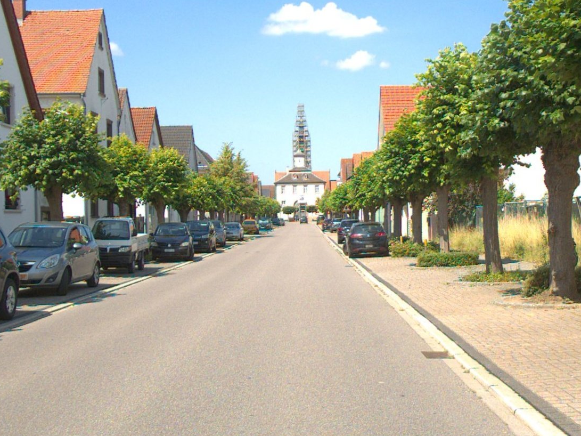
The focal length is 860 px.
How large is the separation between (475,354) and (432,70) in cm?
1060

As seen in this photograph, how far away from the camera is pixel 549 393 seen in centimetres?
759

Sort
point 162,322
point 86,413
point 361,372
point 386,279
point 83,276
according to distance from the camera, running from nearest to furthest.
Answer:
point 86,413 → point 361,372 → point 162,322 → point 83,276 → point 386,279

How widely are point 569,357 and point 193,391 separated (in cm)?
407

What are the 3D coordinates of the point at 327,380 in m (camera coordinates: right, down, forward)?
(0.36, 1.52, 8.43)

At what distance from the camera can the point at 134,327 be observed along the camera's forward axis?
43.1 ft

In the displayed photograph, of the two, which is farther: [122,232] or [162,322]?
[122,232]

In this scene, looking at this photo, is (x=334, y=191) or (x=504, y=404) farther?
(x=334, y=191)

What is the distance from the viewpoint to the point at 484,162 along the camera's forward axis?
19228mm

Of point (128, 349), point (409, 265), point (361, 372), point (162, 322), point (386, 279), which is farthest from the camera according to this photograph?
point (409, 265)

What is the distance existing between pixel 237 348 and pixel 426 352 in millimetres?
2289

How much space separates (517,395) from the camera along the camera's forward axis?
745 cm

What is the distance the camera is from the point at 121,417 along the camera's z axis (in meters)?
6.94

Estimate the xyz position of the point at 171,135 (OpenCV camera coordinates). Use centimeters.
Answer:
(-1057, -699, 7722)

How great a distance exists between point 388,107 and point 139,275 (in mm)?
51320

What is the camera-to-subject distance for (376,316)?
14.0m

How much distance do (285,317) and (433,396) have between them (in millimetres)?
6291

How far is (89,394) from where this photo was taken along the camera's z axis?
800 cm

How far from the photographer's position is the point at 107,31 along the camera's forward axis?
151 feet

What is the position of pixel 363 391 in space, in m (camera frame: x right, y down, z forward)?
(0.68, 1.53, 7.95)

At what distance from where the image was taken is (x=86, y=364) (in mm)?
9802

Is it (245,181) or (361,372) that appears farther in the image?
(245,181)

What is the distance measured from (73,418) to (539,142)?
1029 cm
